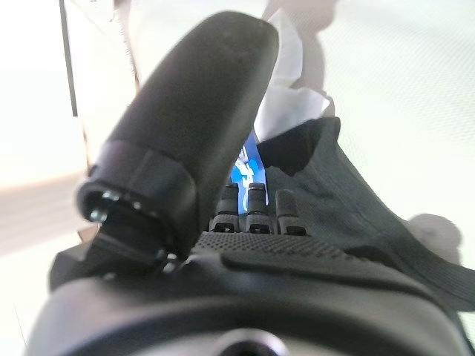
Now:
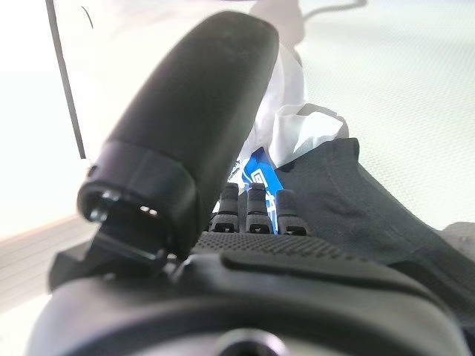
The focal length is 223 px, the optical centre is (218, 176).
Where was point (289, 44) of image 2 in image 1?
[290, 15]
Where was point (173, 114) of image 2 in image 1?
on the gripper
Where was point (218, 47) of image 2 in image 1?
on the gripper
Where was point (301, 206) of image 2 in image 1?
[277, 183]
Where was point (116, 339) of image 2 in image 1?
on the gripper
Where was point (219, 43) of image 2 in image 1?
on the gripper
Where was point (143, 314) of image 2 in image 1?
on the gripper
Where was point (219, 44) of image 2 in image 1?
on the gripper
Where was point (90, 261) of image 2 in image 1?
on the gripper
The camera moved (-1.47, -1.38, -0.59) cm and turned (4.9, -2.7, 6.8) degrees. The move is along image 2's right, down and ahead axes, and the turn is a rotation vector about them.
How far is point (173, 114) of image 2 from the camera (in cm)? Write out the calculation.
Same point in image 1: it moves with the camera, so can't triangulate
Depth by eye ~ 4.9 cm
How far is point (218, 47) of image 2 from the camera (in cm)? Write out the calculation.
Same point in image 1: it moves with the camera, so can't triangulate
Depth by eye ~ 6.0 cm
